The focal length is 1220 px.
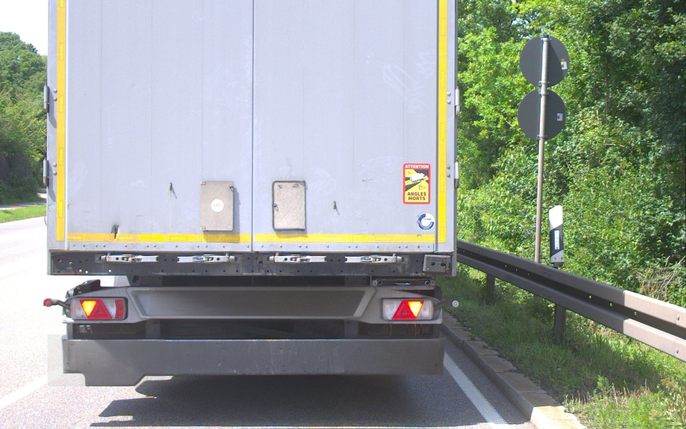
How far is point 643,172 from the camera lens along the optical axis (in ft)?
60.2

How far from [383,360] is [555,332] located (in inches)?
198

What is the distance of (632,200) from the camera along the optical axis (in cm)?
1766

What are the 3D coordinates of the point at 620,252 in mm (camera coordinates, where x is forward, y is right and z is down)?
(15323, 3504, 527)

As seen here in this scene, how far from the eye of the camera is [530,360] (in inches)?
401

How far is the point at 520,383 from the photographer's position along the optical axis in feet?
30.1

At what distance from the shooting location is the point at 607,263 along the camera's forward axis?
596 inches

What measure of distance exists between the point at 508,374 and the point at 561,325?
161 centimetres

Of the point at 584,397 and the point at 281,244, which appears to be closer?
the point at 281,244

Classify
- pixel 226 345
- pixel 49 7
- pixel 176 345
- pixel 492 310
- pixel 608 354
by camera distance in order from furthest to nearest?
1. pixel 492 310
2. pixel 608 354
3. pixel 226 345
4. pixel 176 345
5. pixel 49 7

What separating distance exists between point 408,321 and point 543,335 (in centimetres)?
428

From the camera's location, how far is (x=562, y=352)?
10.0 meters

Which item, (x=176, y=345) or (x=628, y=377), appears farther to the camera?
(x=628, y=377)

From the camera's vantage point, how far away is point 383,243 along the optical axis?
755 cm

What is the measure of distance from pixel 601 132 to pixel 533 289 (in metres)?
8.69

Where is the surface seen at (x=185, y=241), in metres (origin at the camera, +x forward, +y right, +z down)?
(7.52, -0.95, 0.19)

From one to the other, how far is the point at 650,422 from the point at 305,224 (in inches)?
95.6

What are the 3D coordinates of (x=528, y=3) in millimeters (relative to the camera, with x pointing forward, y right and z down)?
(30641, 4706, -5129)

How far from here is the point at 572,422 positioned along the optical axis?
770cm

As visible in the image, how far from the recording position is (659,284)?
48.6 ft

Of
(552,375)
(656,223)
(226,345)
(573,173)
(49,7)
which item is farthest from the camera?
(573,173)

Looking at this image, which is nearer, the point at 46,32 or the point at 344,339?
the point at 46,32

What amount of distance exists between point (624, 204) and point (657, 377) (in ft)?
28.5
